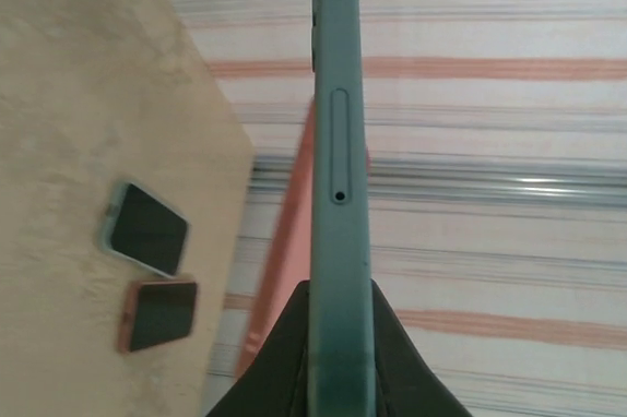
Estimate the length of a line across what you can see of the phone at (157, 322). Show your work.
True size ~ 7.4 cm
Opposite edges: (157, 282), (157, 345)
Size in pixels = 345 - 282 = 63 px
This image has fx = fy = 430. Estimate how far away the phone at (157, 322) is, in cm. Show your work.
Distance = focal length * true size / size in pixels = 430 * 7.4 / 63 = 50.5 cm
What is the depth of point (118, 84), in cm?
42.8
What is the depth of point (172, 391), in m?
0.550
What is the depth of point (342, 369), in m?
0.066
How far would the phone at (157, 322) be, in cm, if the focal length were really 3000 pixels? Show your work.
Distance = focal length * true size / size in pixels = 3000 * 7.4 / 63 = 352.4 cm
